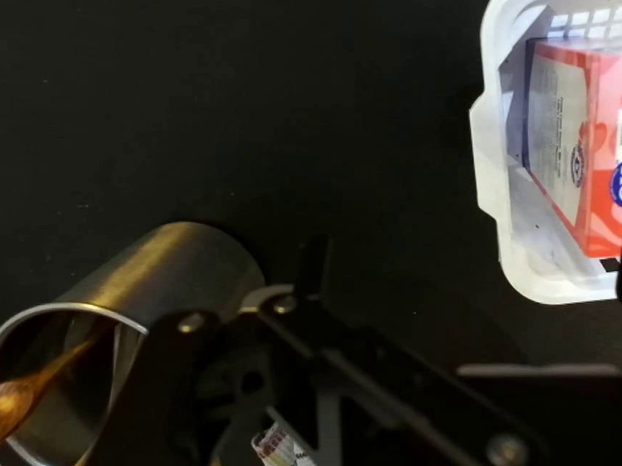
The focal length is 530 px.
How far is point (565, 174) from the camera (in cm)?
29.0
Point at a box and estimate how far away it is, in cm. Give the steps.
Location: (603, 118)
Edge pixels: (593, 257), (608, 48)
Size in the image = √((608 - 593)² + (257 - 48)²) = 210 px
Actual size ≈ 9.6 cm
Depth = focal length × actual size / size in the image = 530 × 9.6 / 210 = 24.2 cm
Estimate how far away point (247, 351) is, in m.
0.11
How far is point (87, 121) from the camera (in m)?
0.44
